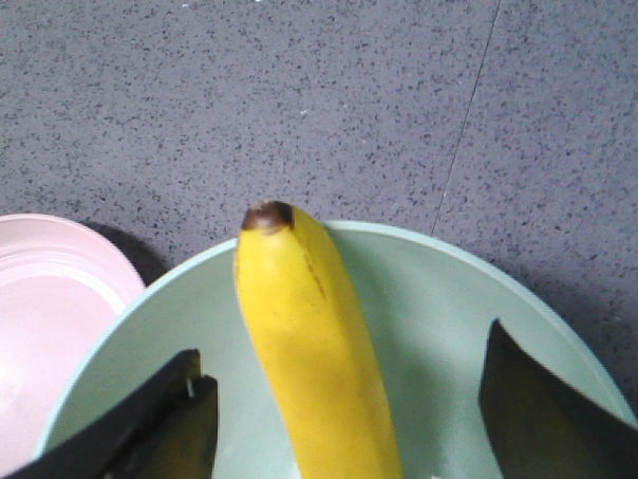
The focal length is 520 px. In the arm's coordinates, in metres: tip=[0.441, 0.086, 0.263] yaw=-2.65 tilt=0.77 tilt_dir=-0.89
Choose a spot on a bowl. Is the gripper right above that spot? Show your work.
Bowl: pixel (433, 298)
Going straight down, the gripper lands at: (386, 412)
Error right in the picture ≈ 0.020 m
Error up in the picture ≈ 0.042 m
Picture right, in the arm's axes = (cos(yaw), sin(yaw)) = (cos(-2.65), sin(-2.65)) = (-0.882, -0.472)
Picture up, in the arm's axes = (-sin(yaw), cos(yaw)) = (0.472, -0.882)
Move = error right × picture right + error up × picture up = 0.020 × (-0.882, -0.472) + 0.042 × (0.472, -0.882) = (0.002, -0.046) m
New position = tip + move = (0.441, 0.086) + (0.002, -0.046) = (0.443, 0.040) m
Length of the move = √(0.002² + (-0.046)²) = 0.046 m
Lined up (within 0.02 m)? 0.046 ≥ 0.02, so no
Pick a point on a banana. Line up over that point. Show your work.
Banana: pixel (299, 301)
Going straight down, the gripper lands at: (386, 412)
Error right in the picture ≈ -0.020 m
Error up in the picture ≈ 0.030 m
Picture right, in the arm's axes = (cos(yaw), sin(yaw)) = (cos(-2.65), sin(-2.65)) = (-0.882, -0.472)
Picture up, in the arm's axes = (-sin(yaw), cos(yaw)) = (0.472, -0.882)
Move = error right × picture right + error up × picture up = -0.020 × (-0.882, -0.472) + 0.030 × (0.472, -0.882) = (0.032, -0.017) m
New position = tip + move = (0.441, 0.086) + (0.032, -0.017) = (0.473, 0.069) m
Length of the move = √(0.032² + (-0.017)²) = 0.036 m
Lined up before the move (within 0.02 m)? 0.036 ≥ 0.02, so no
